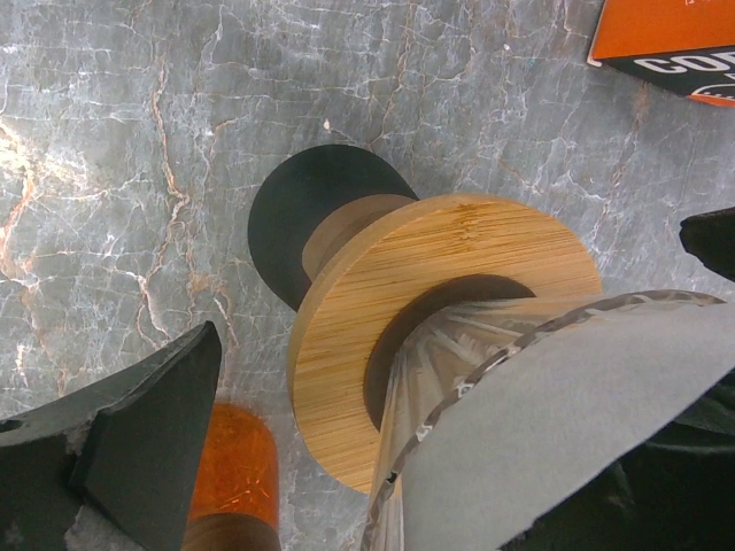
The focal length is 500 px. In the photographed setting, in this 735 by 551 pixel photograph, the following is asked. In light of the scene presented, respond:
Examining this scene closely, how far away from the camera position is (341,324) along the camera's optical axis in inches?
4.95

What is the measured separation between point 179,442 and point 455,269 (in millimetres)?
79

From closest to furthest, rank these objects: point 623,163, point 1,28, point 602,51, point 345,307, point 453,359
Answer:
point 453,359 < point 345,307 < point 1,28 < point 602,51 < point 623,163

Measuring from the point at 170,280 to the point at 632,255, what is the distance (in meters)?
0.31

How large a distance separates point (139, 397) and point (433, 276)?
0.248 ft

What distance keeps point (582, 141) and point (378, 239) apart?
0.24 metres

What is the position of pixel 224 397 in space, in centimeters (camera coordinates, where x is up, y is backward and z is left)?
(-7.2, -29.0, 8.5)

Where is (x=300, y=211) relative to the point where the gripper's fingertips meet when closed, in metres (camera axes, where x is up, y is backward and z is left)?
(0.045, -0.065, 0.019)

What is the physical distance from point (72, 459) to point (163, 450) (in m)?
0.04

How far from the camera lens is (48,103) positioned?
0.20 metres

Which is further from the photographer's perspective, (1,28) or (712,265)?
(1,28)

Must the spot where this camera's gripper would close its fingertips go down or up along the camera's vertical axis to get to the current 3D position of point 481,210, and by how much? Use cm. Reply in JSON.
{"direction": "up", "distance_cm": 3.4}

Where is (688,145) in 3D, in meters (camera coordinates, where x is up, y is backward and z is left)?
(0.087, -0.340, -0.213)

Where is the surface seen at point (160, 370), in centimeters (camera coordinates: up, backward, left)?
(-2.0, -10.0, 4.3)

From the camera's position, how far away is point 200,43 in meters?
0.22

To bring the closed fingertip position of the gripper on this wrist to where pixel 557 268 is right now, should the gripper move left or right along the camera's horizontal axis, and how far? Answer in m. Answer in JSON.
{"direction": "right", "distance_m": 0.064}

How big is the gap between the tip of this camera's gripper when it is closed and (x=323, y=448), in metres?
0.03

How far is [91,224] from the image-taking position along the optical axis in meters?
0.23

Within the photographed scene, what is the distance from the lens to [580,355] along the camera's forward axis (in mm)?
77

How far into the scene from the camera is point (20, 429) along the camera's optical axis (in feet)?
0.23

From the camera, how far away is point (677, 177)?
34.7 centimetres

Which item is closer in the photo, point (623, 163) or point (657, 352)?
point (657, 352)

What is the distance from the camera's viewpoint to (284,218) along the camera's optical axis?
0.22 m

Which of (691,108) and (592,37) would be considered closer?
(592,37)

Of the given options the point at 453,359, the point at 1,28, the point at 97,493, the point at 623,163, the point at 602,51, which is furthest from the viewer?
the point at 623,163

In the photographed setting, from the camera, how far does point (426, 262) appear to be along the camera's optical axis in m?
0.13

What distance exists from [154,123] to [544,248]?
17.9cm
